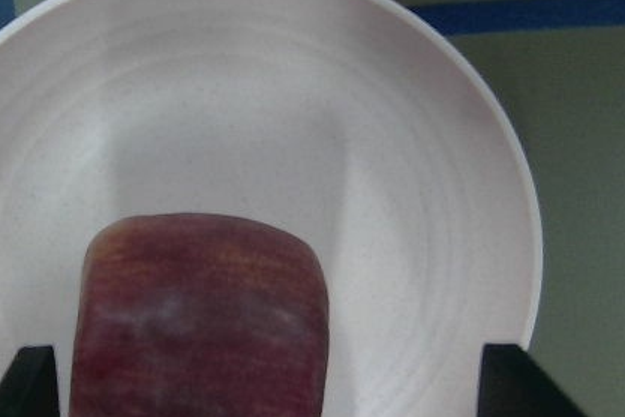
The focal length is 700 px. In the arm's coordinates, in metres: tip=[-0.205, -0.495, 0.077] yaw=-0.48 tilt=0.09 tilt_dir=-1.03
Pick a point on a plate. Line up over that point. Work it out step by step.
Plate: at (219, 92)
Spot straight below the gripper: (266, 363)
Error right in the picture ≈ -0.007 m
Error up in the picture ≈ 0.054 m
Picture right, in the arm's axes = (cos(yaw), sin(yaw)) = (cos(-0.48), sin(-0.48)) = (0.887, -0.462)
Picture up, in the arm's axes = (-sin(yaw), cos(yaw)) = (0.462, 0.887)
Move = error right × picture right + error up × picture up = -0.007 × (0.887, -0.462) + 0.054 × (0.462, 0.887) = (0.019, 0.051) m
Target = tip + move = (-0.205, -0.495) + (0.019, 0.051) = (-0.186, -0.444) m
Length of the move = √(0.019² + 0.051²) = 0.054 m
Lined up before the move (within 0.02 m)? 0.054 ≥ 0.02, so no
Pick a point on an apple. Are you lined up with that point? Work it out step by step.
Apple: at (197, 377)
Spot straight below the gripper: (266, 363)
Error right in the picture ≈ -0.016 m
Error up in the picture ≈ -0.002 m
Picture right, in the arm's axes = (cos(yaw), sin(yaw)) = (cos(-0.48), sin(-0.48)) = (0.887, -0.462)
Picture up, in the arm's axes = (-sin(yaw), cos(yaw)) = (0.462, 0.887)
Move = error right × picture right + error up × picture up = -0.016 × (0.887, -0.462) + (-0.002) × (0.462, 0.887) = (-0.015, 0.006) m
Target = tip + move = (-0.205, -0.495) + (-0.015, 0.006) = (-0.220, -0.489) m
Length of the move = √((-0.015)² + 0.006²) = 0.016 m
Lined up (within 0.02 m)? 0.016 < 0.02, so yes
